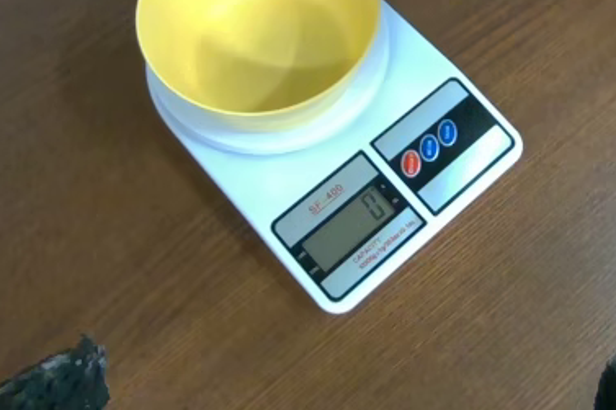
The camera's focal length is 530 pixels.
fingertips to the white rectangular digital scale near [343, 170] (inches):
8.2
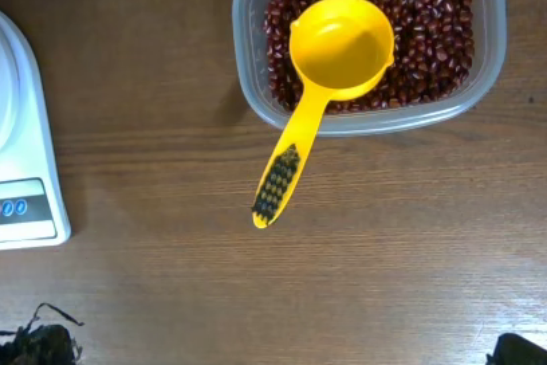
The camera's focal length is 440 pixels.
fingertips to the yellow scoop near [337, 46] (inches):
9.0
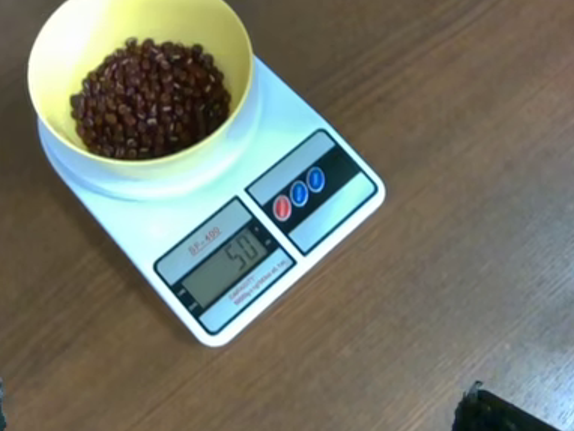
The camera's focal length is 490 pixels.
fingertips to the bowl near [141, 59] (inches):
10.2
